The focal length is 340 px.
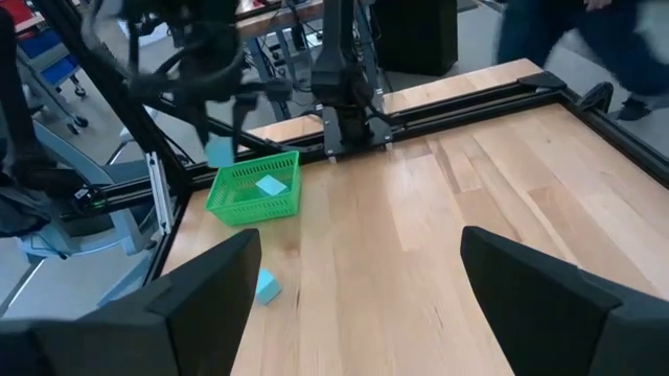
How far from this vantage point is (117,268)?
179.1cm

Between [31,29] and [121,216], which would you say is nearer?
[121,216]

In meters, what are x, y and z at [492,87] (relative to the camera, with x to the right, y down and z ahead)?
(0.303, -0.186, 0.639)

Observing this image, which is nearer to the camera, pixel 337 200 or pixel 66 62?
pixel 337 200

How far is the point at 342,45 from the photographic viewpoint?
21.10 inches

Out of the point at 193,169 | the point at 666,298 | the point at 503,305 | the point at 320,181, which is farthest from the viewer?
the point at 193,169

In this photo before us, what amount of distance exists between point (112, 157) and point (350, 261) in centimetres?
300.8

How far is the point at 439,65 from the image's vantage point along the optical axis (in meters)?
2.373

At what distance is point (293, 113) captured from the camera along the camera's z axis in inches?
79.32

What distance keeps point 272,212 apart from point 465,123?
0.378 meters

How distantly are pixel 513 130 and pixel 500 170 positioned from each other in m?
0.109

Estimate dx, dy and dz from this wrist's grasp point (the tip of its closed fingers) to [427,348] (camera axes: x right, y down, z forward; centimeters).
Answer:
(8.7, 15.1, 24.0)

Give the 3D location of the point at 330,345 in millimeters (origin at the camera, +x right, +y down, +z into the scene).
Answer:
(-3, 179, 377)

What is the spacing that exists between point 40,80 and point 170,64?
375.5cm

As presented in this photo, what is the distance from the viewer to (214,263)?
3.03 inches

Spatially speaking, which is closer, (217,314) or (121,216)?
(217,314)

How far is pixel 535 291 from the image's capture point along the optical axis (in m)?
0.074

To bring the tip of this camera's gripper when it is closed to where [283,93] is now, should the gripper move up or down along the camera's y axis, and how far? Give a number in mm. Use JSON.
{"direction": "up", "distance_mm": 128}

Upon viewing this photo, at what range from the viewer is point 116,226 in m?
1.137

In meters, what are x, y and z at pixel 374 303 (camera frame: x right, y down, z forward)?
(0.049, 0.140, 0.402)

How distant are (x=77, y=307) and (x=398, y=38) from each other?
2526 millimetres

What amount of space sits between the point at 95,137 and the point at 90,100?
1077 mm

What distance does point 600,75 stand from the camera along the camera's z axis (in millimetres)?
2026

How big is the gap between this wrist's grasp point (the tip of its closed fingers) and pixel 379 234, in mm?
377

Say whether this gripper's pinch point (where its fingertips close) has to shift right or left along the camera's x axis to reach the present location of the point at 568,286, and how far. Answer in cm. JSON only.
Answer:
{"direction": "right", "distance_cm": 3.6}

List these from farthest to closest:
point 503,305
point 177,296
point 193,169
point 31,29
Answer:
point 31,29, point 193,169, point 503,305, point 177,296

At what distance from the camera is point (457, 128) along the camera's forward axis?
24.06 inches
